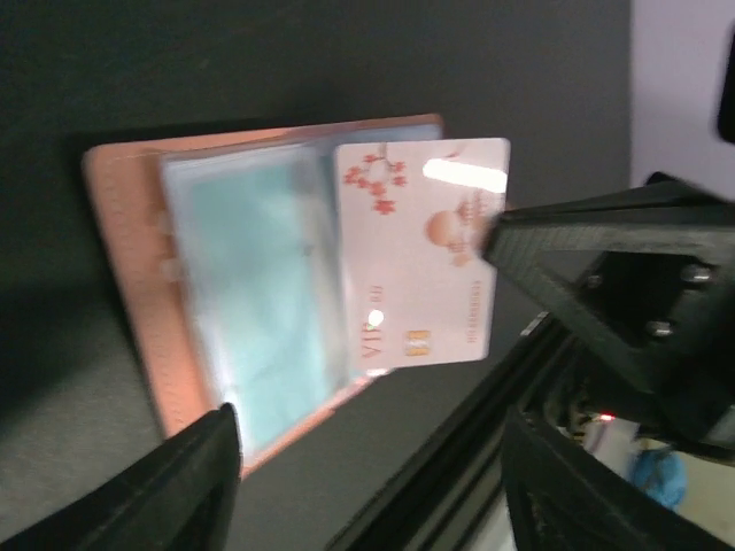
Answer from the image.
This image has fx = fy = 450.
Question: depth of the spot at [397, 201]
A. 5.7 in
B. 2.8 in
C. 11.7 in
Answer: A

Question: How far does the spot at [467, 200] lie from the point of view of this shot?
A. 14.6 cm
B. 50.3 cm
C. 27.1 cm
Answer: A

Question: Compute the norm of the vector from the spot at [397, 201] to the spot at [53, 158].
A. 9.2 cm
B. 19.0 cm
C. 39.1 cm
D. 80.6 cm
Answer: A

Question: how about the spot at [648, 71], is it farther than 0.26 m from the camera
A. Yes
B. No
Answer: A

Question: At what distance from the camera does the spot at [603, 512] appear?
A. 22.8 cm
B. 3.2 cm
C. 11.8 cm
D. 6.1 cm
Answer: D

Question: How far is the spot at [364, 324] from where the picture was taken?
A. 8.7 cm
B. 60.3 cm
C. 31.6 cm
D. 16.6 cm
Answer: D

